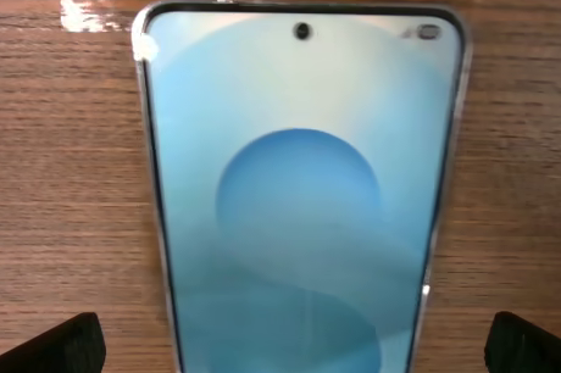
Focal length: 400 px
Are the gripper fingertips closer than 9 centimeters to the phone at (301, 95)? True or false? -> true
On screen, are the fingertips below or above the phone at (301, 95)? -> below
